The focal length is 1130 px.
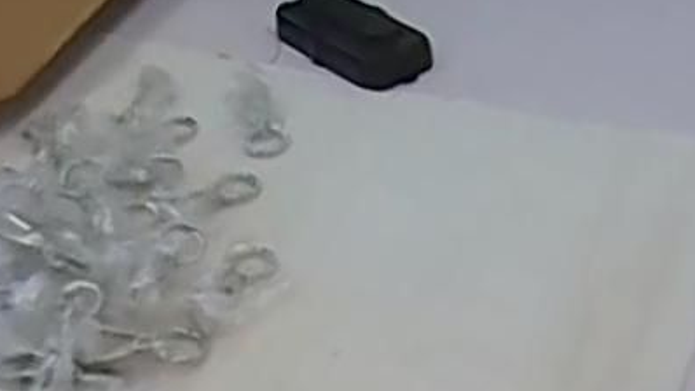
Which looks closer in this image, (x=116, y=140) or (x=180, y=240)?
(x=180, y=240)

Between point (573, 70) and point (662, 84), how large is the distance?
6.5cm

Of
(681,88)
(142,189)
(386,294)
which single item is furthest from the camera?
(681,88)

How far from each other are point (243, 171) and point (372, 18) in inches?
5.84

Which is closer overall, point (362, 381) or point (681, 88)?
point (362, 381)

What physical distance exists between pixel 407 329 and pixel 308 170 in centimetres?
12.1

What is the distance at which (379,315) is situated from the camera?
1.655ft

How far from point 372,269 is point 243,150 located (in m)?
0.113

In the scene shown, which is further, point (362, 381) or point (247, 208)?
point (247, 208)

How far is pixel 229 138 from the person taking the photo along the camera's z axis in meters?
0.602

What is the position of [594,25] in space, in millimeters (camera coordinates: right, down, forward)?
(174, -120, 794)

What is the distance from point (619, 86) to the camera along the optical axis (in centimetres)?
83.0

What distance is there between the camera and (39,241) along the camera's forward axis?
0.507 m

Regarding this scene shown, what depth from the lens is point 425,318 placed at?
49.8 cm

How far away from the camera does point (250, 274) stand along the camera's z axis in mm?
527

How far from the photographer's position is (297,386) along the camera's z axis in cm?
47.7

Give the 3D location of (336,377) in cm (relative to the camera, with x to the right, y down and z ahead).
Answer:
(-0.5, 7.8, 48.1)

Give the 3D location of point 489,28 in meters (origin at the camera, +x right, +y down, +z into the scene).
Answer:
(0.107, -0.125, 0.844)

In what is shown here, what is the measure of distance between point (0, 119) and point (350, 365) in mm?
275

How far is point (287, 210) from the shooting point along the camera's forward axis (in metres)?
0.552

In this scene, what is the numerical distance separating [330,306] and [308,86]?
0.564 feet

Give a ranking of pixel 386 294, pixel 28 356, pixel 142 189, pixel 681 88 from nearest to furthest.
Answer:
1. pixel 28 356
2. pixel 386 294
3. pixel 142 189
4. pixel 681 88

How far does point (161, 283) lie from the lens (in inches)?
19.48
